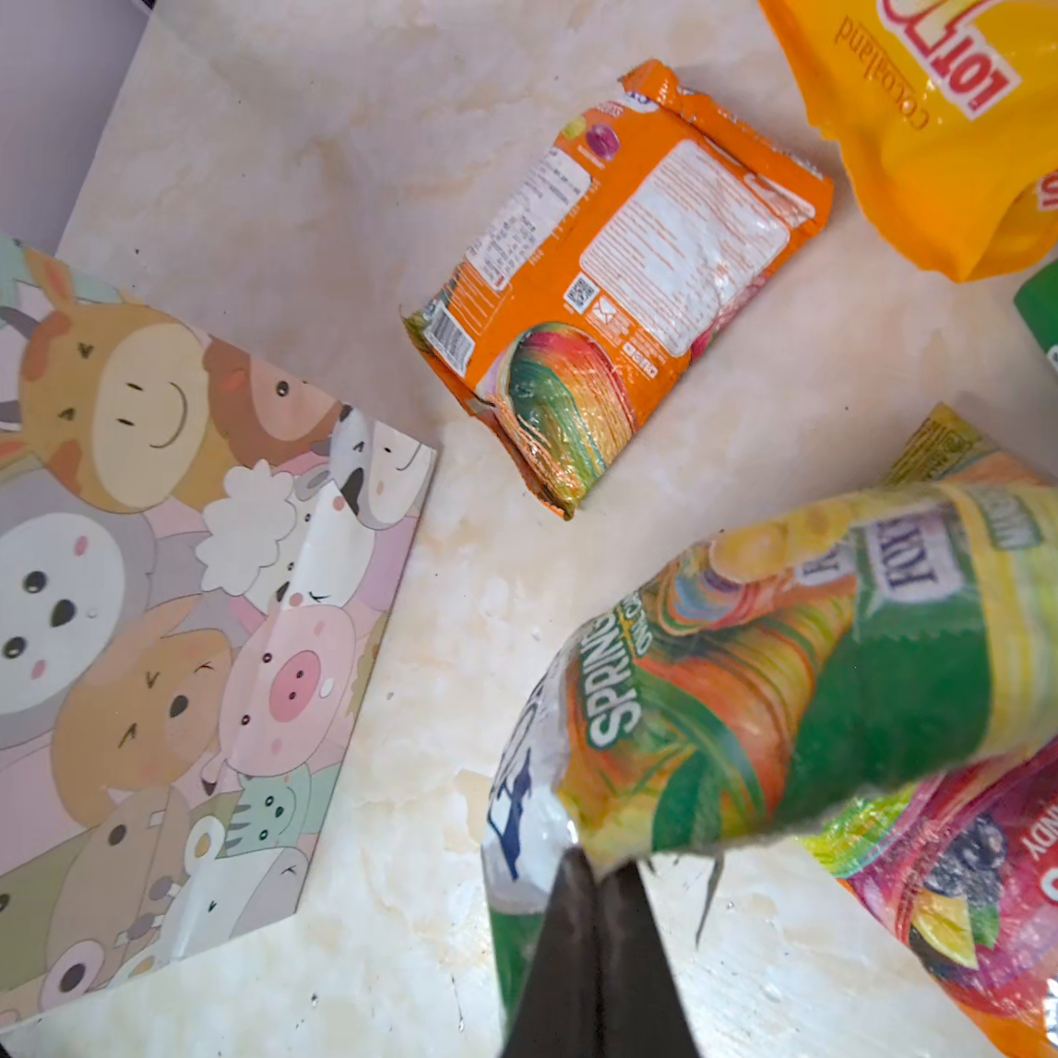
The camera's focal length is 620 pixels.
1. Wider than 200 mm? I mean the orange corn-chip packet @ (649, 224).
No.
2. The orange corn-chip packet @ (649, 224) — depth, in mm?
241 mm.
